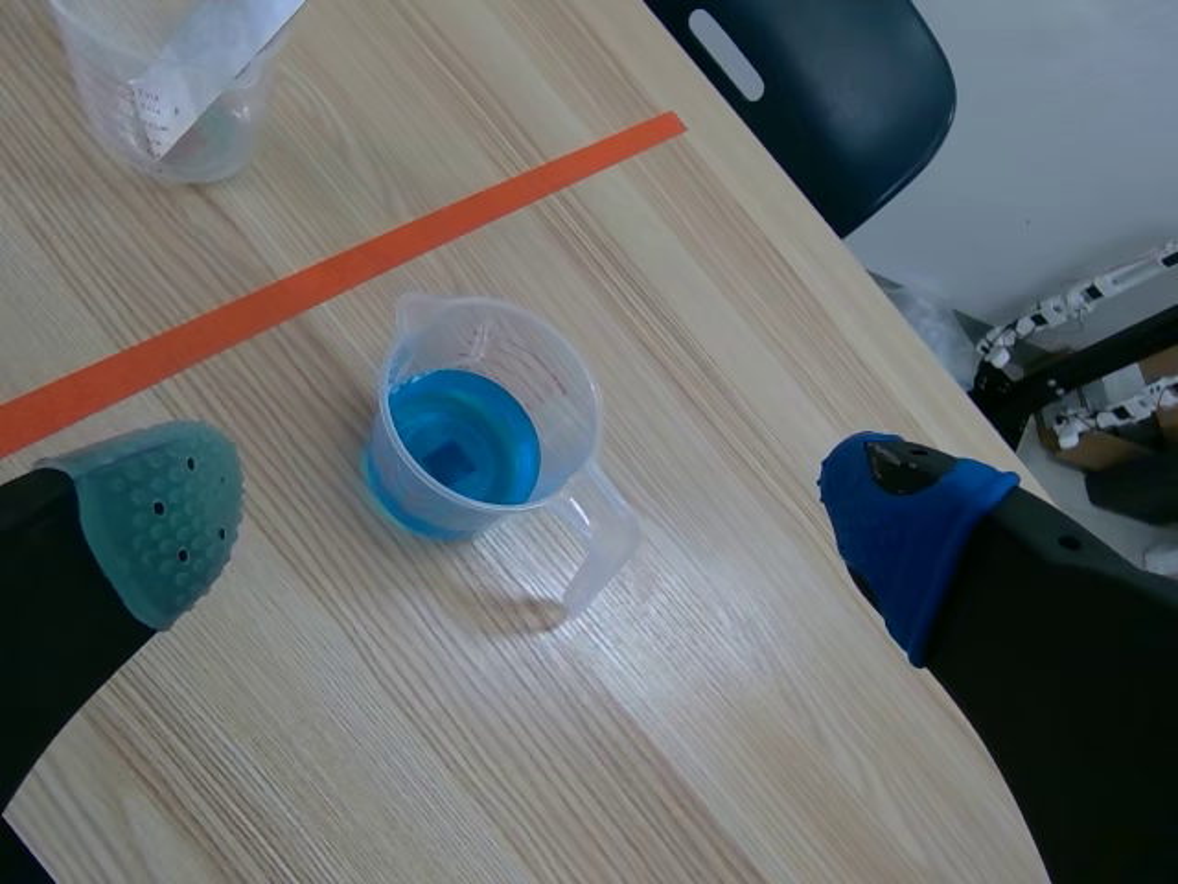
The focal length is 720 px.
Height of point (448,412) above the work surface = 1.8 centimeters
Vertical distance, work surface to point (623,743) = 0.0 centimeters
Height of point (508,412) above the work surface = 3.1 centimeters
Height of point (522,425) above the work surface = 3.2 centimeters
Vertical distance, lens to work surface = 33.8 centimeters
